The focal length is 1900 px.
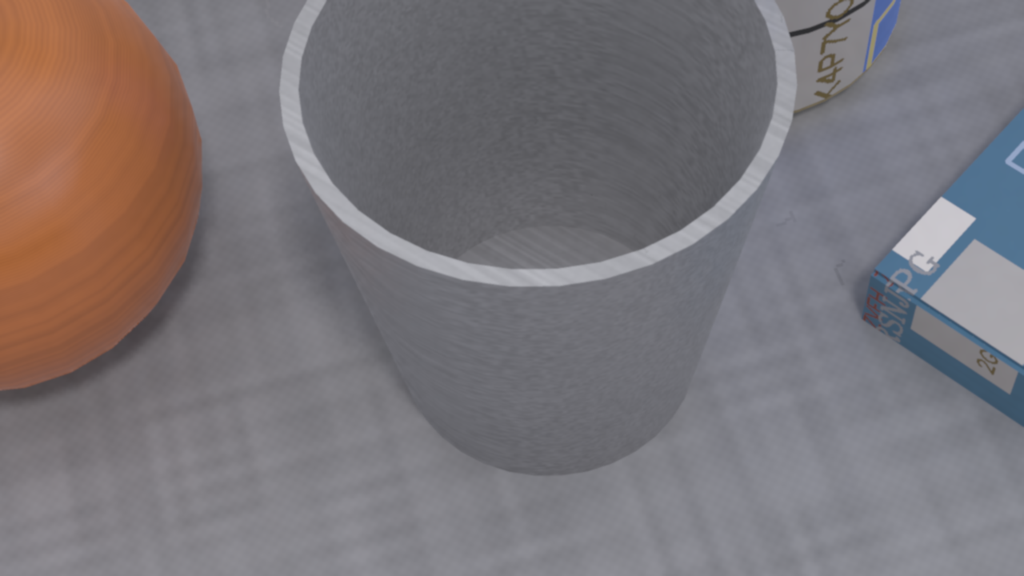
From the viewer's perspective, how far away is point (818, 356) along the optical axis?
1.191ft

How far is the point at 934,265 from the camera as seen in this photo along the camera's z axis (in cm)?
35.4

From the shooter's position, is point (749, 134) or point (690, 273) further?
point (749, 134)

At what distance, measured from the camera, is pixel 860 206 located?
0.382m

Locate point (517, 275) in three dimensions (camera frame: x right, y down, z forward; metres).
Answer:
(0.001, -0.002, 0.277)

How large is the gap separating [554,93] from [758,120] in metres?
0.055

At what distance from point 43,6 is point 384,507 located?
0.108 m

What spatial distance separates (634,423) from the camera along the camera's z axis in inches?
13.32

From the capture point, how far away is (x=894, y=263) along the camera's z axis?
1.163ft

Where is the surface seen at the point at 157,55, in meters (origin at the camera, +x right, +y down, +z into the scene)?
(-0.063, -0.041, 0.340)

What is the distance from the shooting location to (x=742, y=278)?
0.373 metres

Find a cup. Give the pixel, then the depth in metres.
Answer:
[541, 187], 0.369 metres

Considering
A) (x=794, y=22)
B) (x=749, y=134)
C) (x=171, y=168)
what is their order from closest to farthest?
(x=749, y=134)
(x=171, y=168)
(x=794, y=22)

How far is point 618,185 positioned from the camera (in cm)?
36.3

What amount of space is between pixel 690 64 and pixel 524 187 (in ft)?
0.172

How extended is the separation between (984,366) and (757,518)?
0.050 meters

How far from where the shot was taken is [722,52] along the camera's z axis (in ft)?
1.047

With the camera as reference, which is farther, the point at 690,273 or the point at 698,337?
the point at 698,337
